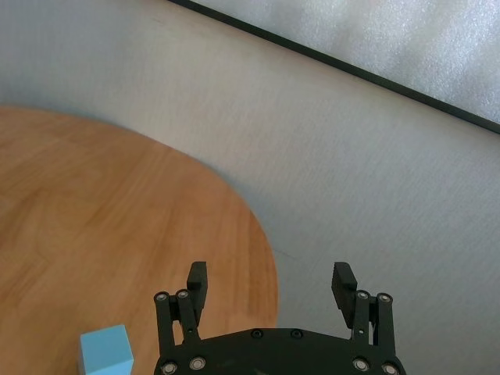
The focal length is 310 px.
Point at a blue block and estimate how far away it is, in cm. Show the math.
Pixel: (105, 348)
Edges: (80, 350), (130, 350)
Span in pixels = 130 - 80 = 50 px
Physical span ≈ 3.2 cm
Depth = focal length · physical span / span in pixels = 310 · 3.2 / 50 = 19.8 cm
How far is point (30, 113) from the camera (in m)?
0.521
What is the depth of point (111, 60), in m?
0.558
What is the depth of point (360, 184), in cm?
52.8
